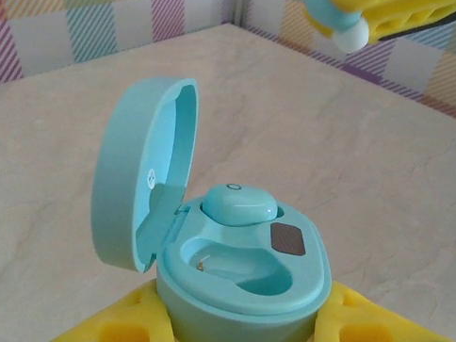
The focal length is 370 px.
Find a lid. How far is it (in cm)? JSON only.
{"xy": [146, 152], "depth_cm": 6.1}
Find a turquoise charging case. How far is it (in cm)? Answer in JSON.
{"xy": [244, 276], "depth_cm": 8.2}
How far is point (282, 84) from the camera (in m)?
0.649
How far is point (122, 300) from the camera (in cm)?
7.7
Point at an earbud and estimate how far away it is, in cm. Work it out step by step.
Location: (234, 205)
Edge pixels: (203, 201), (277, 210)
Apparent span = sqrt((277 - 203)**2 + (210 - 201)**2) = 75 px
Physical span ~ 2.1 cm
Distance = focal length * physical span / apparent span = 370 * 2.1 / 75 = 10.4 cm
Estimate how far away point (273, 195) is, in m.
0.425
